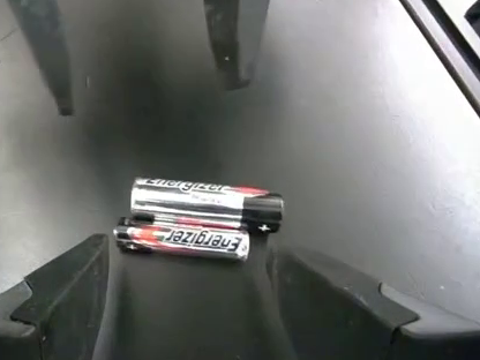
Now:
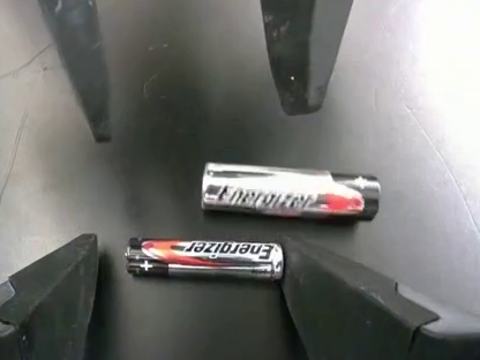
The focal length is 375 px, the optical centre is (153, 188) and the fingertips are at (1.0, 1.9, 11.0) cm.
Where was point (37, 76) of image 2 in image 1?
out of view
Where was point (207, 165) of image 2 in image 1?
[135, 178]
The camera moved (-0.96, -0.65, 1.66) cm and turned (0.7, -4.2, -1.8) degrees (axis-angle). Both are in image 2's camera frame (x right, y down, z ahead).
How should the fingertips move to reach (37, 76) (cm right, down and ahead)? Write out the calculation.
Match in image 1: out of view, so can't triangulate
Depth ≈ 13.7 cm
Right of the camera = (x - centre x) · depth / focal length = (37 - 153) · 13.7 / 375 = -4.2 cm
Down from the camera = (y - centre y) · depth / focal length = (76 - 188) · 13.7 / 375 = -4.1 cm
Offset = (right, down, depth) - fingertips = (-4.2, -4.1, 13.7) - (1.0, 1.9, 11.0) = (-5.2, -6.0, 2.7) cm
Between the fingers? no
